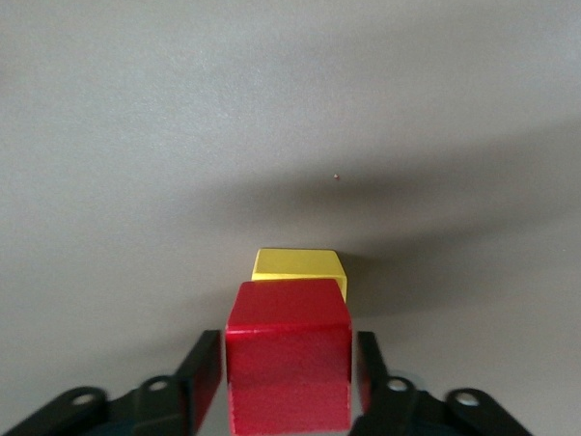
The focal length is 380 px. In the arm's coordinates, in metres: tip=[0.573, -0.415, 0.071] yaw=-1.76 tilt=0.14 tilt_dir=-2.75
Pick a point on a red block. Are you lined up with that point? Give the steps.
Red block: at (288, 359)
Going straight down, the gripper lands at: (288, 350)
Offset right in the picture ≈ -0.001 m
Offset up in the picture ≈ 0.008 m (as if seen from straight overhead; perspective puts the point's pixel below the landing spot)
Picture right, in the arm's axes = (cos(yaw), sin(yaw)) = (cos(-1.76), sin(-1.76)) = (-0.188, -0.982)
Picture up, in the arm's axes = (-sin(yaw), cos(yaw)) = (0.982, -0.188)
Move = offset right × picture right + offset up × picture up = -0.001 × (-0.188, -0.982) + 0.008 × (0.982, -0.188) = (0.008, -0.001) m
New position = tip + move = (0.573, -0.415) + (0.008, -0.001) = (0.581, -0.416) m
Length of the move = √(0.008² + (-0.001)²) = 0.008 m
Lined up (within 0.02 m)? 0.008 < 0.02, so yes
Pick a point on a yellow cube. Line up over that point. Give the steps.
Yellow cube: at (298, 262)
Going straight down, the gripper lands at: (288, 350)
Offset right in the picture ≈ 0.007 m
Offset up in the picture ≈ 0.021 m
Picture right, in the arm's axes = (cos(yaw), sin(yaw)) = (cos(-1.76), sin(-1.76)) = (-0.188, -0.982)
Picture up, in the arm's axes = (-sin(yaw), cos(yaw)) = (0.982, -0.188)
Move = offset right × picture right + offset up × picture up = 0.007 × (-0.188, -0.982) + 0.021 × (0.982, -0.188) = (0.019, -0.011) m
New position = tip + move = (0.573, -0.415) + (0.019, -0.011) = (0.592, -0.426) m
Length of the move = √(0.019² + (-0.011)²) = 0.022 m
Lined up before moving (within 0.02 m)? 0.022 ≥ 0.02, so no
